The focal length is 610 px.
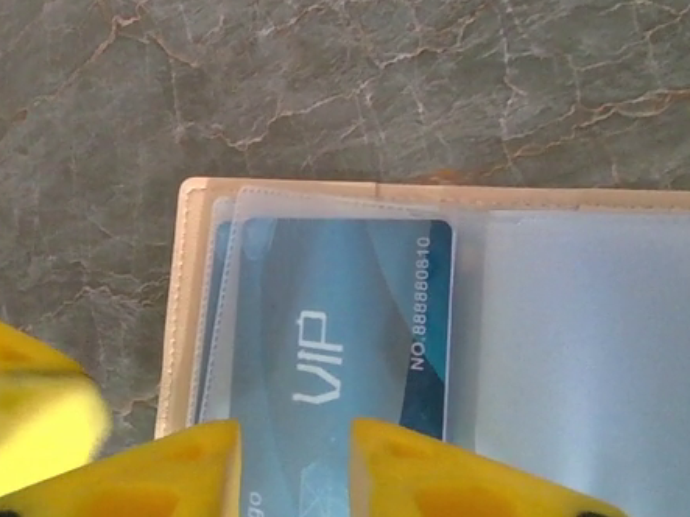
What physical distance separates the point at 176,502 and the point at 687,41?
117 millimetres

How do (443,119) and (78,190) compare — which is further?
(78,190)

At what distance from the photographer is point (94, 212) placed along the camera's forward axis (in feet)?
0.641

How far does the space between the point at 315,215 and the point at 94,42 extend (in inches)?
4.71

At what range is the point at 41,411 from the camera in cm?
9.9

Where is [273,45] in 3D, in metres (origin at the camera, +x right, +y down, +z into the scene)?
(-0.020, -0.058, 0.163)

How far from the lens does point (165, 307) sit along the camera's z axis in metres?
0.176

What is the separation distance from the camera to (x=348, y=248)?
0.452 ft

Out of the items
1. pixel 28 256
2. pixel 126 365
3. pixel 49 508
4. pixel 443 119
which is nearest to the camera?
pixel 49 508

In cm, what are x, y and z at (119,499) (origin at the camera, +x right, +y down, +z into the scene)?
(-2.6, 2.8, 7.1)

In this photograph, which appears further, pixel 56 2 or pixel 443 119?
pixel 56 2

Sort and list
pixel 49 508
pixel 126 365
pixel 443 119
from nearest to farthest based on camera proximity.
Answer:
pixel 49 508, pixel 443 119, pixel 126 365

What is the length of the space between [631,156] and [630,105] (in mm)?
10

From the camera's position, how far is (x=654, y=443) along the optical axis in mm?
111

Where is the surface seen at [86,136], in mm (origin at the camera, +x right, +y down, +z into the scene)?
(-89, -42, 200)

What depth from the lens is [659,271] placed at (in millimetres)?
113

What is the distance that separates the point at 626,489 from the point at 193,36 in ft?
0.518

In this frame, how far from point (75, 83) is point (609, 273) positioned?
182mm

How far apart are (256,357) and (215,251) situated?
30mm

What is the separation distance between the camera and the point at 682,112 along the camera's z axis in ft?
0.378

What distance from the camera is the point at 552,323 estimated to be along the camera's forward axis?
12.0 centimetres

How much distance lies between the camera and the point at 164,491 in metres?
0.070

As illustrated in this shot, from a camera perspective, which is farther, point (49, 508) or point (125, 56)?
point (125, 56)
